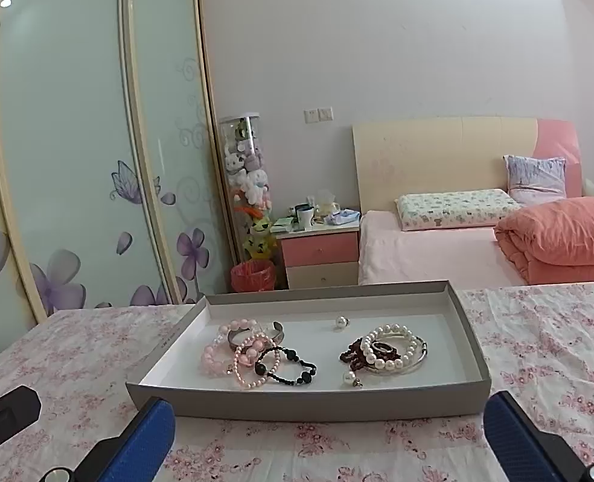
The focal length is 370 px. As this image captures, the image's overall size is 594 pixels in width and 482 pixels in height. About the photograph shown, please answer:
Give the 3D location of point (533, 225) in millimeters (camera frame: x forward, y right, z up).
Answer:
(1083, 794, 77)

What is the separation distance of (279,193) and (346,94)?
30.81 inches

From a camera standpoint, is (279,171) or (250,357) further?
(279,171)

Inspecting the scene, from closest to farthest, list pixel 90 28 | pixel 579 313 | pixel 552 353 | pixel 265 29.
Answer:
pixel 552 353 → pixel 579 313 → pixel 90 28 → pixel 265 29

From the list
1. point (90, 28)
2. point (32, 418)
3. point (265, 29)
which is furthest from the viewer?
point (265, 29)

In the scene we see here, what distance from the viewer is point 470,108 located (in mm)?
2074

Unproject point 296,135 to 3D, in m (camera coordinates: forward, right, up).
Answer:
(2.345, -0.010, 0.683)

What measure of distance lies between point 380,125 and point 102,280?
5.722 feet

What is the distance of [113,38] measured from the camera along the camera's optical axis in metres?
1.392

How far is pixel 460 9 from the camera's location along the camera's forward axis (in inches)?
74.88

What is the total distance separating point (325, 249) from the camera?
6.943ft

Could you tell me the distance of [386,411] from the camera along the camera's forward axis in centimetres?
26.2

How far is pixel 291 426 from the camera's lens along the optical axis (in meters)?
0.282

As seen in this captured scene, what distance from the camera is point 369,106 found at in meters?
2.206

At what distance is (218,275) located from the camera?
2.320 metres

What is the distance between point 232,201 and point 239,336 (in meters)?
2.166

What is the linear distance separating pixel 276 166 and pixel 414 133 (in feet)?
2.961

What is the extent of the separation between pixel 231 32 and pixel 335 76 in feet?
2.568

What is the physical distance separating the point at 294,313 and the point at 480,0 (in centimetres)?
247.6

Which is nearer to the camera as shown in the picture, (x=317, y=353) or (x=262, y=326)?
(x=317, y=353)

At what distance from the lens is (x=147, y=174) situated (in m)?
1.630

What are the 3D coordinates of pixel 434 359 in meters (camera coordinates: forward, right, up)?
(0.336, 0.135, -0.115)

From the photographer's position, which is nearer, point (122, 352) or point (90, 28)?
point (122, 352)
